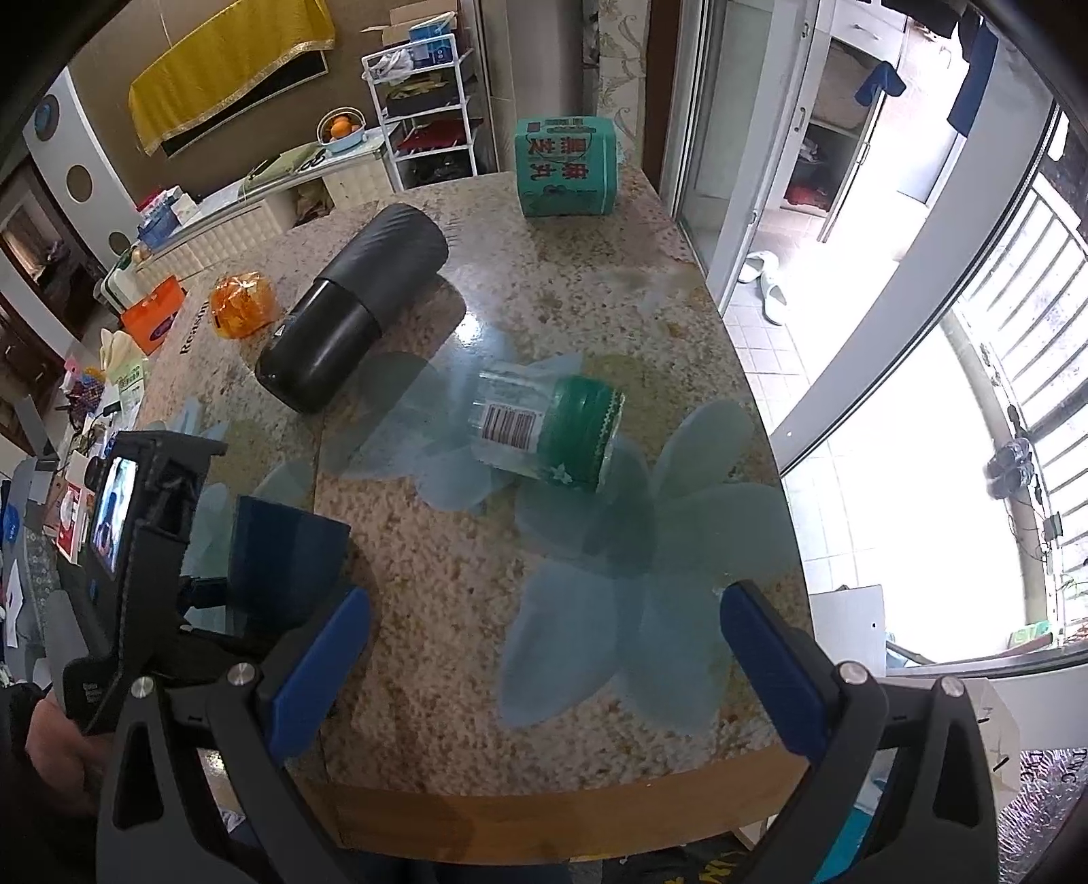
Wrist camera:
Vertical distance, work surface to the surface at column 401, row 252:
6.1 centimeters
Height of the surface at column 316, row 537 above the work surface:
4.9 centimeters
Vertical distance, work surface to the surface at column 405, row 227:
7.1 centimeters
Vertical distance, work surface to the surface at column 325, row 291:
7.2 centimeters
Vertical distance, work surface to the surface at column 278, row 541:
6.1 centimeters
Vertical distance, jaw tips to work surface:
11.5 centimeters
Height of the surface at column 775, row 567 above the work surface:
0.0 centimeters
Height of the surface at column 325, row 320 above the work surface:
6.3 centimeters
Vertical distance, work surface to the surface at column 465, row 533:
0.0 centimeters
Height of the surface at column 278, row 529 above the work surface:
6.2 centimeters
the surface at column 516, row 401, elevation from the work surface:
6.1 centimeters
